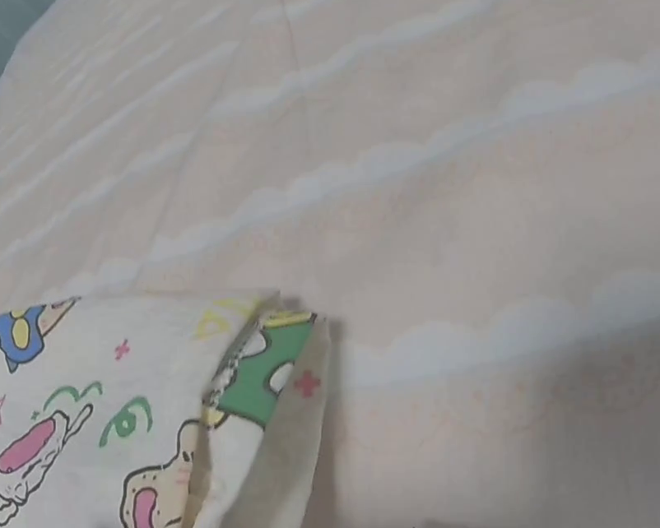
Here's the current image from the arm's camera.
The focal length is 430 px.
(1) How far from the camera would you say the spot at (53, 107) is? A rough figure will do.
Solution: 40 centimetres
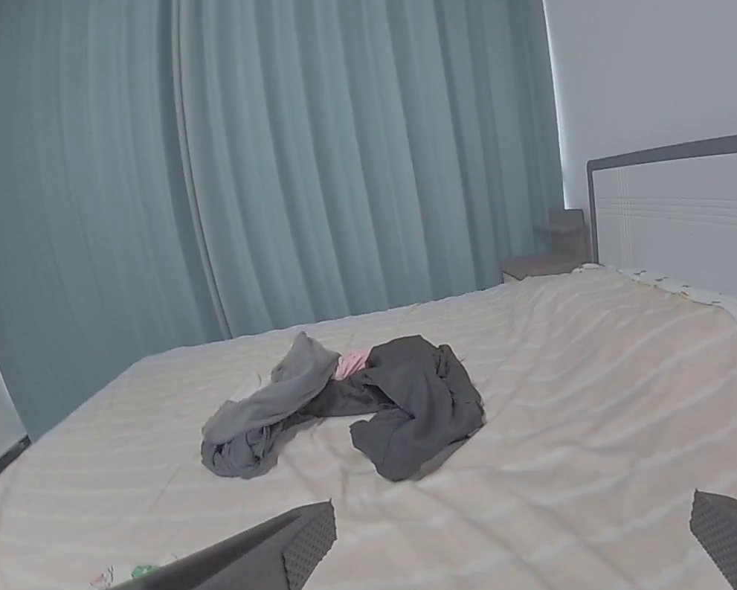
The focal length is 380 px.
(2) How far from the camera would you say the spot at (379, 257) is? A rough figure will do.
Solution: 179 centimetres
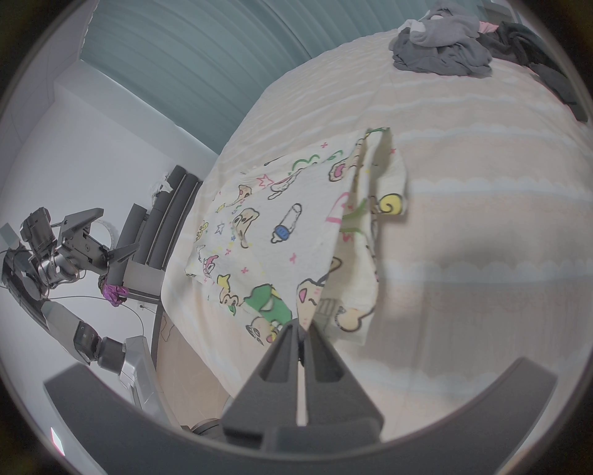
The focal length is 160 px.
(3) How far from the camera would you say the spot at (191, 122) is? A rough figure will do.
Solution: 146 centimetres
